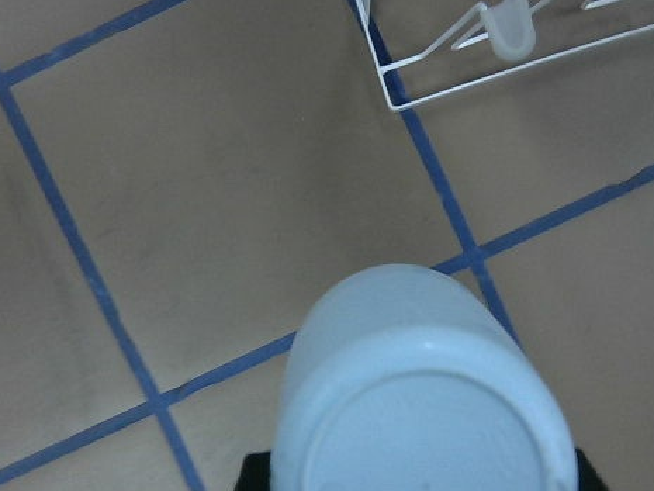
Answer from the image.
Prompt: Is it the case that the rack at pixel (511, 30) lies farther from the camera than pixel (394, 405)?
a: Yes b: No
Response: a: Yes

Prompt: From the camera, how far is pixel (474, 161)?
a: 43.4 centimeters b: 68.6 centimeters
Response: a: 43.4 centimeters

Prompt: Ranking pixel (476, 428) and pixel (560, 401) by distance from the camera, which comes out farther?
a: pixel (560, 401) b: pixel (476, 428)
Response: a: pixel (560, 401)

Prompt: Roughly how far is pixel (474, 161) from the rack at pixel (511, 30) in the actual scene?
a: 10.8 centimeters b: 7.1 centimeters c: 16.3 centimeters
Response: c: 16.3 centimeters

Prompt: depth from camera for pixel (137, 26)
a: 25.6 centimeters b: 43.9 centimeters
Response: b: 43.9 centimeters

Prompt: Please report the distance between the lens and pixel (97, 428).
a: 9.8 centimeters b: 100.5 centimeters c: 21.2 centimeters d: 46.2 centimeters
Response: d: 46.2 centimeters

